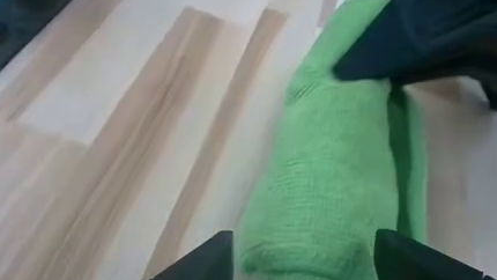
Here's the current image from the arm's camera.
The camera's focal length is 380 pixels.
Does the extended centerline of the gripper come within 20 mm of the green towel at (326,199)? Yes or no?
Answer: yes
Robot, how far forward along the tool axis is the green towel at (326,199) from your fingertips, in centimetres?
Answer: 2.8 cm
